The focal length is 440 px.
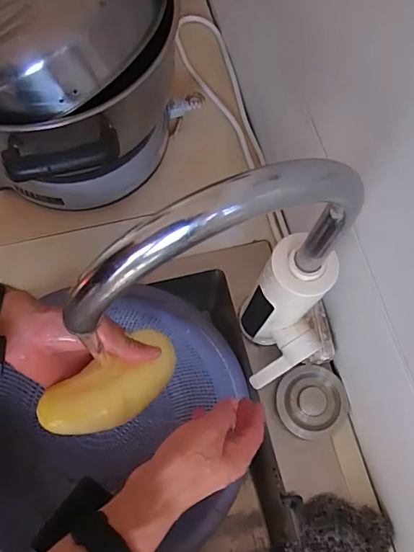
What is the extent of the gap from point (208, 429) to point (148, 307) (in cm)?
24.0

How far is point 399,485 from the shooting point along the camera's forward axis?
1.826 feet

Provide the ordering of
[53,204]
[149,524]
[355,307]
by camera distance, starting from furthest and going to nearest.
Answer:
[355,307], [53,204], [149,524]

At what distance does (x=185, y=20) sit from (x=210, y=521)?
72.3cm

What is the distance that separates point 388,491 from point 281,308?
317 millimetres

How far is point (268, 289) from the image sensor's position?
1.322ft

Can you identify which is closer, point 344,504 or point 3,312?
point 3,312

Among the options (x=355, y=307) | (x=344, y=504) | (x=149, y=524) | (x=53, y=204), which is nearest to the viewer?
(x=149, y=524)

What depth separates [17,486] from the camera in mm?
579

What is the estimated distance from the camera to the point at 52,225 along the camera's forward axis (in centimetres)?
63.1

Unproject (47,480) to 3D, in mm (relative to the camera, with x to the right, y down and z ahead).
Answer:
(-215, 276, 597)

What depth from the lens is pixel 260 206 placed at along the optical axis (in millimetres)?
202

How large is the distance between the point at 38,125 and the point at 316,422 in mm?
428

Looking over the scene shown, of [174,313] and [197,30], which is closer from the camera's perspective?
[174,313]

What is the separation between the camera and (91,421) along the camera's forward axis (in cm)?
43.5

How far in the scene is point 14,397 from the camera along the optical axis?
0.589m

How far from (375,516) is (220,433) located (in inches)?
9.17

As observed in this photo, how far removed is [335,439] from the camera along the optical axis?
20.00 inches

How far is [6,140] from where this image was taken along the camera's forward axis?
41.2cm

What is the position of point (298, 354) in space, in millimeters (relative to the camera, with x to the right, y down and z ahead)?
(98, 85, 474)

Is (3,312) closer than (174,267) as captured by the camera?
Yes

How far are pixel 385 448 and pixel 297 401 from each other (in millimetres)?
159

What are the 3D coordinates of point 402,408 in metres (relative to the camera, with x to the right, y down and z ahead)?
(0.263, 0.178, 0.595)
